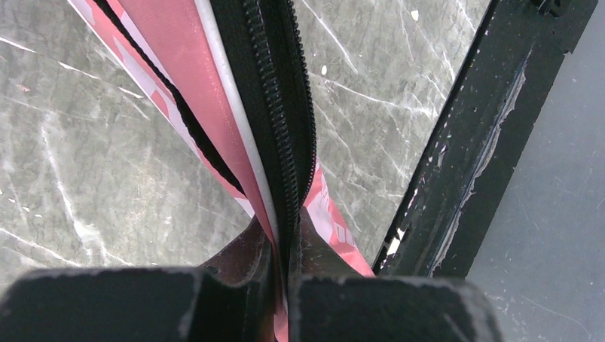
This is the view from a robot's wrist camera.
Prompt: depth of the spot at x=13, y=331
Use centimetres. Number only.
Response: 3.1

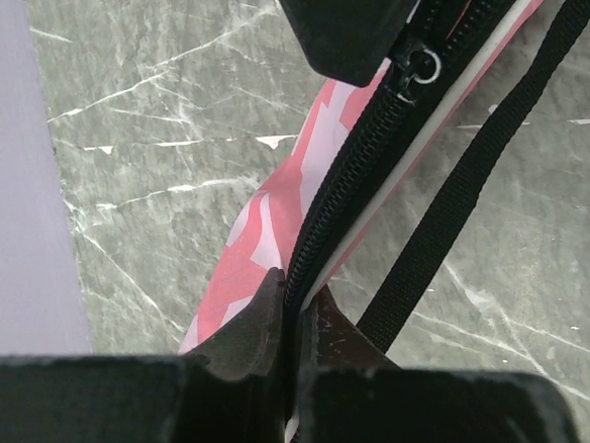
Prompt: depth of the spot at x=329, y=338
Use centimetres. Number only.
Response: 8.8

